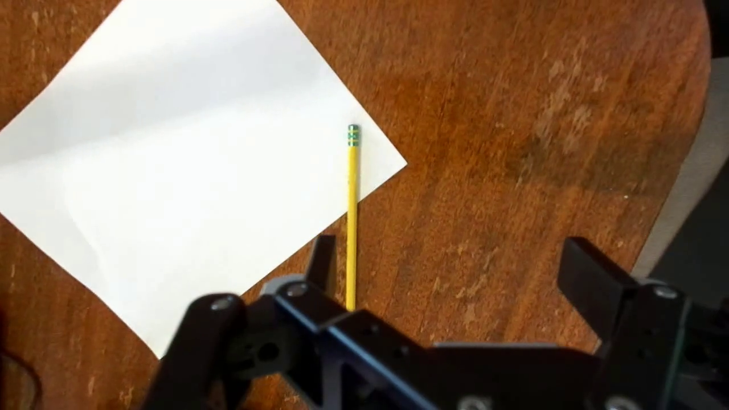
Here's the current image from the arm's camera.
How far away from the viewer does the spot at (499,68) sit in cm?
29.0
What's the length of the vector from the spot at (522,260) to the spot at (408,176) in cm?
11.0
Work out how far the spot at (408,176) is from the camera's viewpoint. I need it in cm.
31.4
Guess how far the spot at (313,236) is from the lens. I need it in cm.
33.2
